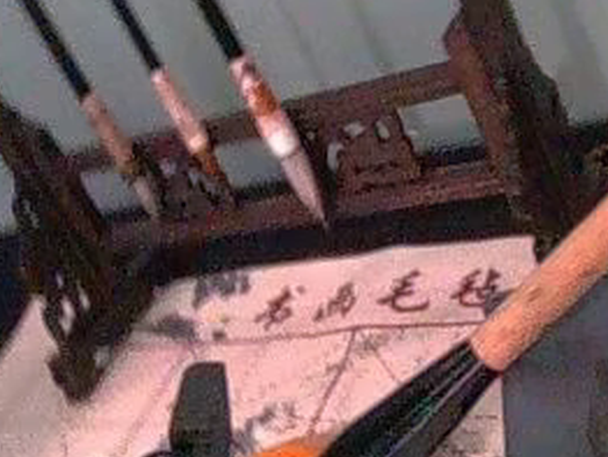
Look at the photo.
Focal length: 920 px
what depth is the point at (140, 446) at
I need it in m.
0.43m
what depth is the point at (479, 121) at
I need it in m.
0.34m
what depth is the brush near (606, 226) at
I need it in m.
0.23m
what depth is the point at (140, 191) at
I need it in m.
0.42m
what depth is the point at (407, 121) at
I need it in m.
0.51m
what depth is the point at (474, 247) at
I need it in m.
0.42m
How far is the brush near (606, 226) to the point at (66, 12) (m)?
0.43m
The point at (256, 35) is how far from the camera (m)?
0.52m
